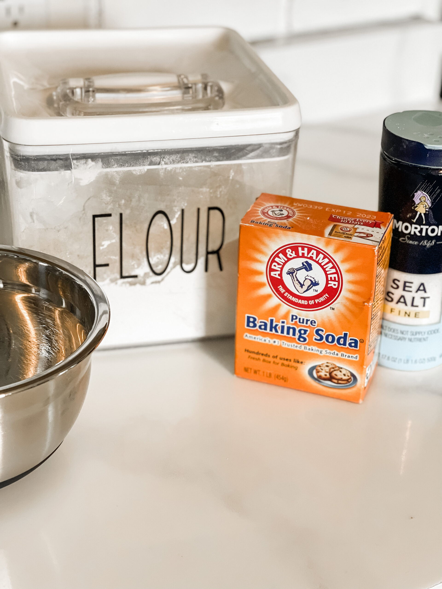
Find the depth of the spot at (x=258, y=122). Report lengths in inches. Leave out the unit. 27.8
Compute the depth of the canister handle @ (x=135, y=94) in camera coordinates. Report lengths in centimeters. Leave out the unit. 74.9
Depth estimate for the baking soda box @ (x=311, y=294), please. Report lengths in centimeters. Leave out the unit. 71.1
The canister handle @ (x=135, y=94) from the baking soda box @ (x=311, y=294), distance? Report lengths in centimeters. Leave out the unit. 19.6
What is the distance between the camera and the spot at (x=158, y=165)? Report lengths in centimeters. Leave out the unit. 71.0
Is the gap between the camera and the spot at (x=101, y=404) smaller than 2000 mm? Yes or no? Yes.
